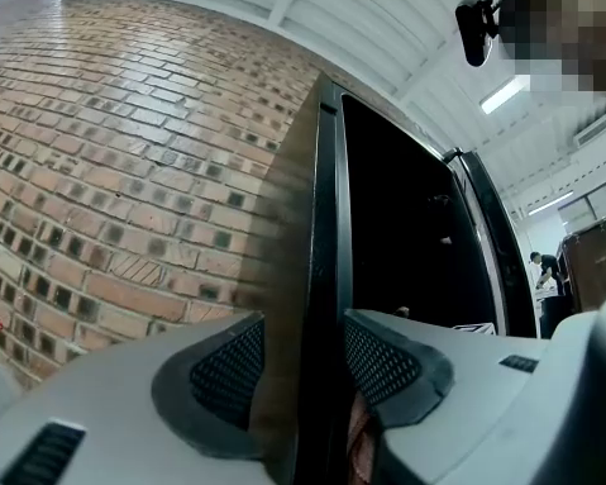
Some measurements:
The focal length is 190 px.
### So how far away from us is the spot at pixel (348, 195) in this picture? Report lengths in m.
That's 0.153 metres.

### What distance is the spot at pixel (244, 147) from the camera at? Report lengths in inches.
21.0 inches.

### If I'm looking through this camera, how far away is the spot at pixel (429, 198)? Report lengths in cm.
Approximately 35.9 centimetres.

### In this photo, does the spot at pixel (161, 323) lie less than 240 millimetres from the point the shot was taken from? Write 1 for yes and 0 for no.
0

